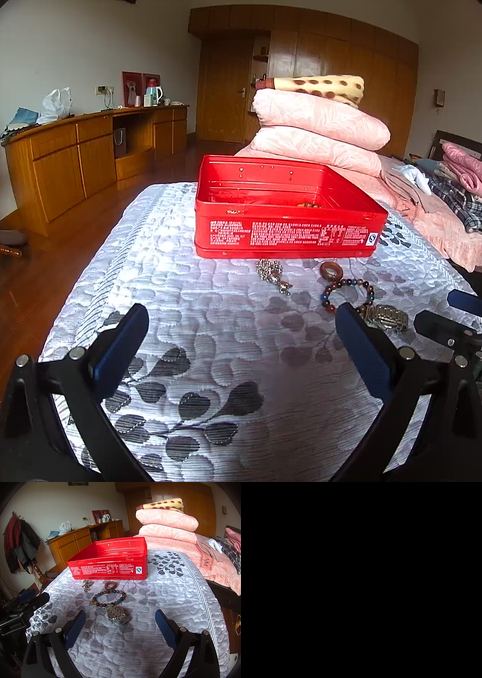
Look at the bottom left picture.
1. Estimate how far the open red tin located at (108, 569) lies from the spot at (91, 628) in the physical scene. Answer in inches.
6.0 inches
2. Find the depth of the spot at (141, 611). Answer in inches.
6.7 inches
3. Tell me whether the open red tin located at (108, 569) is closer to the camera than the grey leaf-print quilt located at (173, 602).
No
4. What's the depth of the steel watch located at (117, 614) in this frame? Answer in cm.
15.6 centimetres
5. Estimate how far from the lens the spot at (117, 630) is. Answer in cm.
14.6 centimetres
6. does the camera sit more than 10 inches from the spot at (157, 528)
Yes
